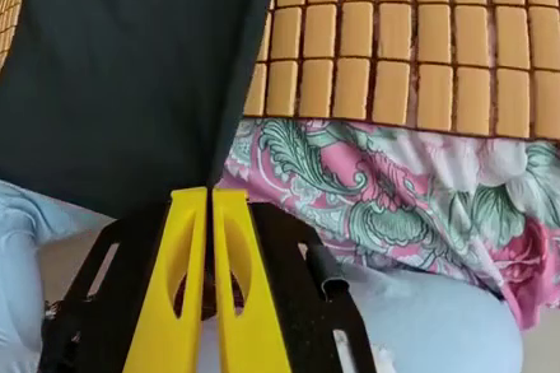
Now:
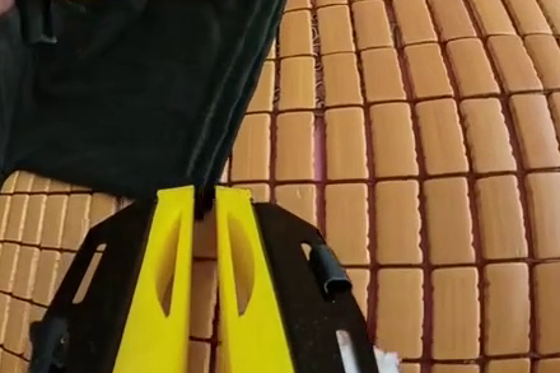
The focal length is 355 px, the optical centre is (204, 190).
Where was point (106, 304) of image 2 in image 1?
on the gripper
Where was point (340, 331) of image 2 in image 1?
on the gripper
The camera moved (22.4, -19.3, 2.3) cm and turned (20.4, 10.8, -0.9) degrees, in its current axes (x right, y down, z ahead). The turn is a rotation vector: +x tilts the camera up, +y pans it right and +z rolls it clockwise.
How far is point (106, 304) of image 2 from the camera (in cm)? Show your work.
In image 1: it moves with the camera, so can't triangulate
Estimated depth ≈ 7.6 cm
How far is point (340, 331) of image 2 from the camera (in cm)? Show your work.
In image 1: it moves with the camera, so can't triangulate
Estimated depth ≈ 7.0 cm
